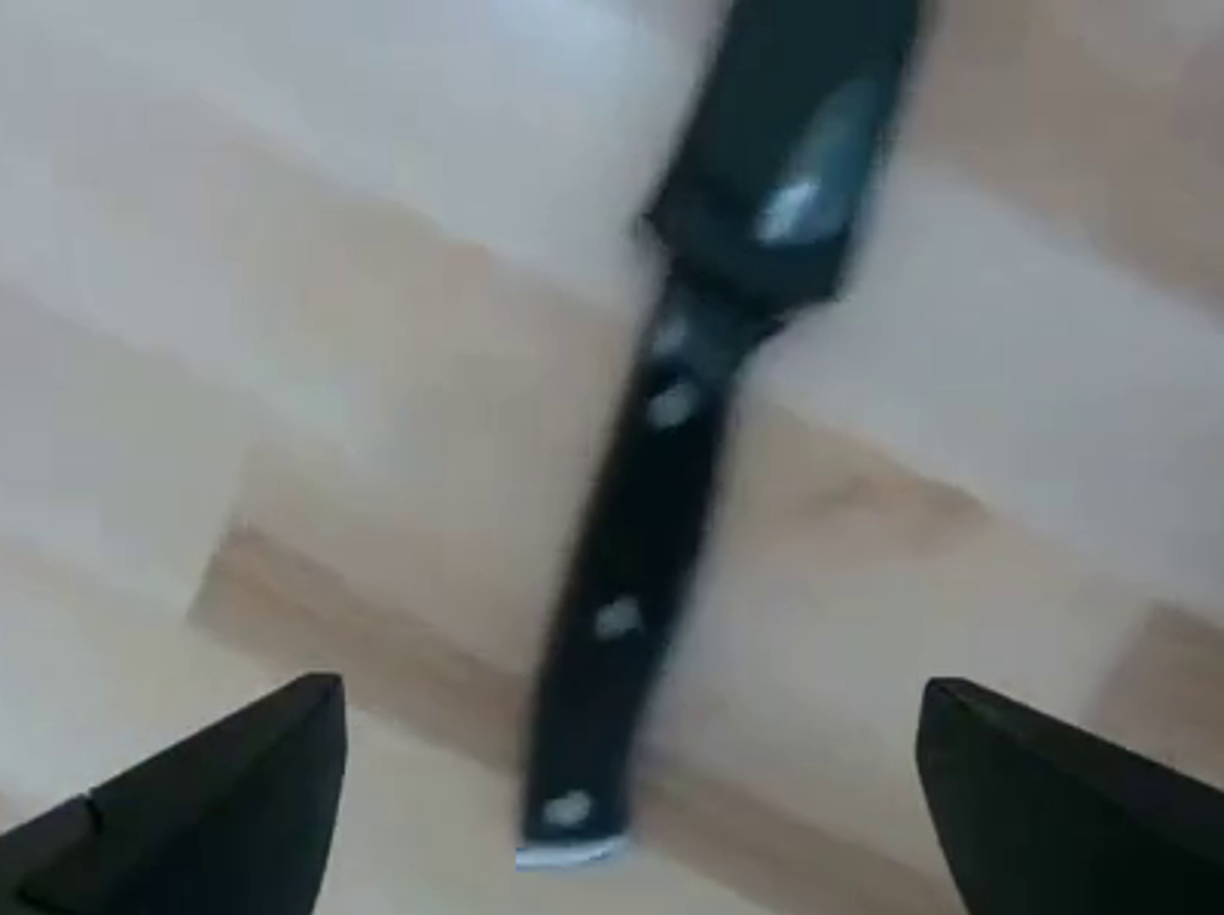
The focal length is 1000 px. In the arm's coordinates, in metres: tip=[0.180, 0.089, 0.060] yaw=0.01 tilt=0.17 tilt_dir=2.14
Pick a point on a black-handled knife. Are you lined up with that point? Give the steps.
Black-handled knife: pixel (679, 452)
Going straight down, the gripper lands at: (637, 579)
Offset right in the image ≈ 0.007 m
Offset up in the image ≈ 0.022 m
Image right, in the arm's axes = (cos(yaw), sin(yaw)) = (cos(0.01), sin(0.01)) = (1.000, 0.010)
Image up, in the arm's axes = (-sin(yaw), cos(yaw)) = (-0.010, 1.000)
Move = offset right · image right + offset up · image up = 0.007 · (1.000, 0.010) + 0.022 · (-0.010, 1.000) = (0.007, 0.022) m
Target = tip + move = (0.180, 0.089) + (0.007, 0.022) = (0.187, 0.111) m
Length of the move = √(0.007² + 0.022²) = 0.023 m
Lined up (within 0.02 m)? 0.023 ≥ 0.02, so no
